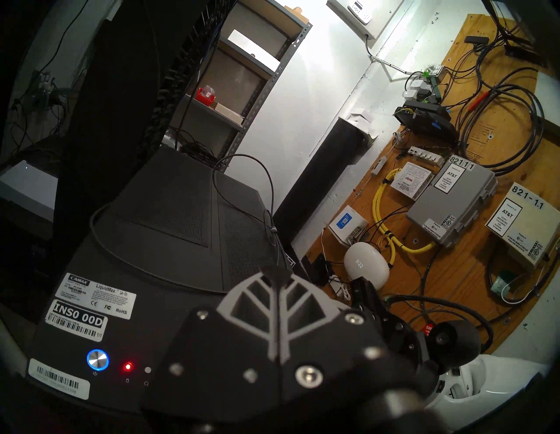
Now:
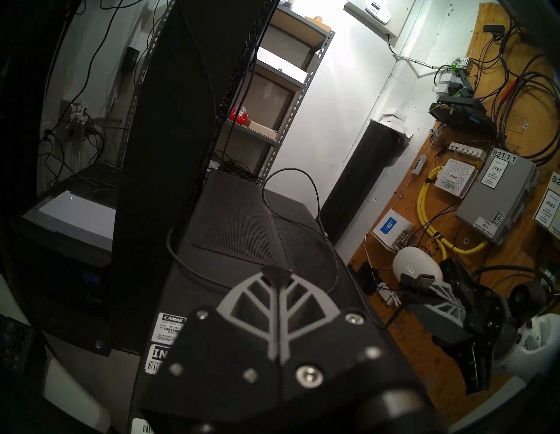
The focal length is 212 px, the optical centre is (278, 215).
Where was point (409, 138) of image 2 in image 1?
[373, 139]
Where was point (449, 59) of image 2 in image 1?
[424, 66]
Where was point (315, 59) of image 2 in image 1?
[290, 50]
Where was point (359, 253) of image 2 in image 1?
[316, 245]
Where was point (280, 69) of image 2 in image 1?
[253, 55]
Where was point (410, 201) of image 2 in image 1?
[367, 199]
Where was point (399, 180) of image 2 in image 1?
[359, 178]
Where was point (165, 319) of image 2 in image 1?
[70, 279]
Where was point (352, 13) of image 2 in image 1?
[334, 9]
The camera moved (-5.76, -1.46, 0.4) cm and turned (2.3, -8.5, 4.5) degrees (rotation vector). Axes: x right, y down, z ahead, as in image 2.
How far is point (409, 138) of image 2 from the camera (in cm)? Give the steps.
In image 1: (373, 139)
Lens distortion: too large to triangulate
Depth by eye ≈ 146.5 cm
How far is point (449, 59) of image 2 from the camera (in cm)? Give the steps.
In image 1: (424, 66)
Lens distortion: too large to triangulate
Depth by eye ≈ 122.4 cm
